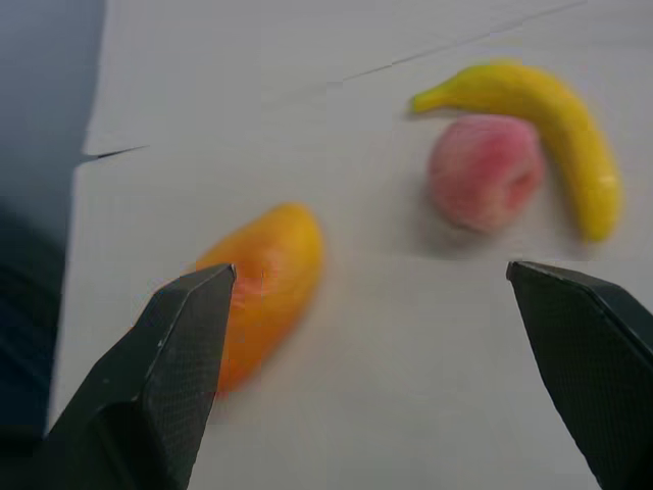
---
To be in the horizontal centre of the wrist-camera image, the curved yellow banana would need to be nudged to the left.
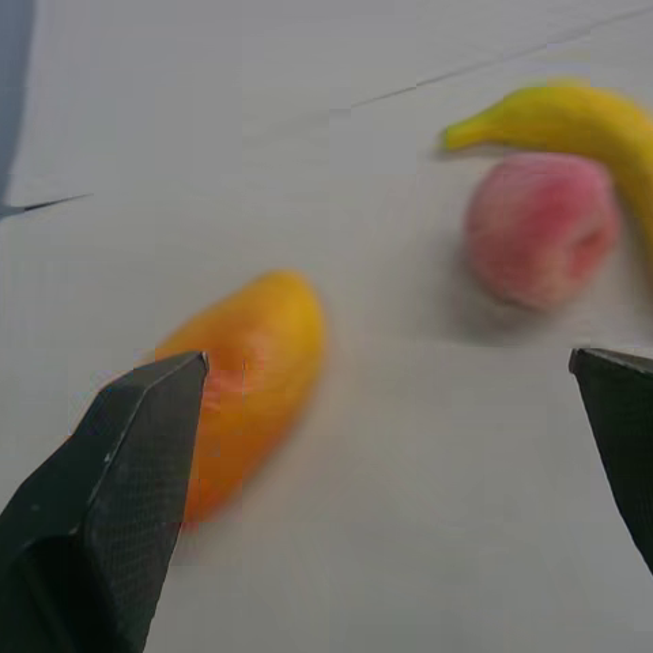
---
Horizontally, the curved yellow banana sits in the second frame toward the right.
